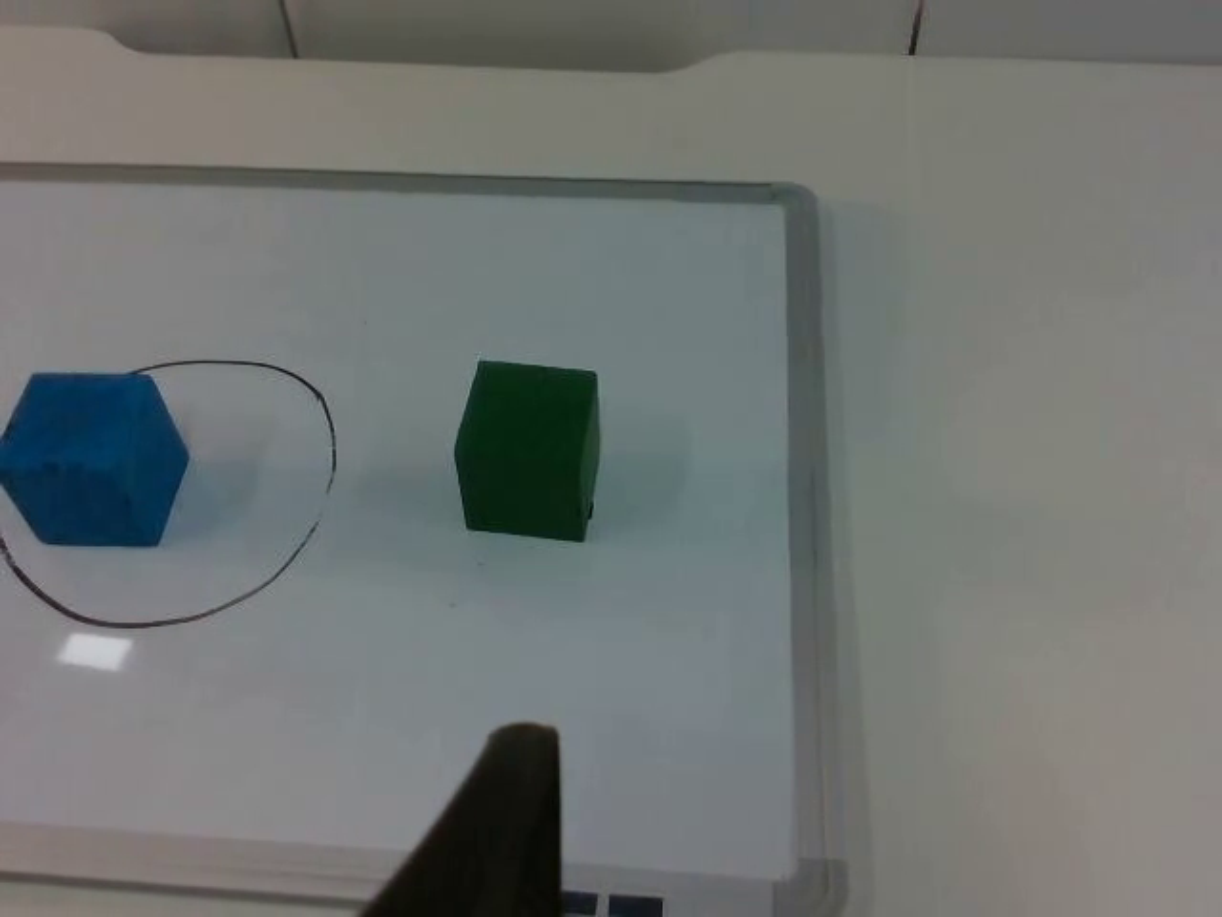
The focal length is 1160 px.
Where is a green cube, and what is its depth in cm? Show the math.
Pixel: (527, 434)
Endpoints: (518, 533), (536, 367)
Size in the image = √((536 - 518)² + (533 - 367)²) = 167 px
Actual size ≈ 6.7 cm
Depth = focal length × actual size / size in the image = 1160 × 6.7 / 167 = 46.5 cm
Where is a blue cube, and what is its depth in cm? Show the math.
Pixel: (96, 459)
Endpoints: (94, 375), (94, 545)
Size in the image = 545 - 375 = 170 px
Actual size ≈ 6.8 cm
Depth = focal length × actual size / size in the image = 1160 × 6.8 / 170 = 46.4 cm
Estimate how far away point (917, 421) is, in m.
0.51
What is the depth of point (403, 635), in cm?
44.7
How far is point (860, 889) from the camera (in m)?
0.38
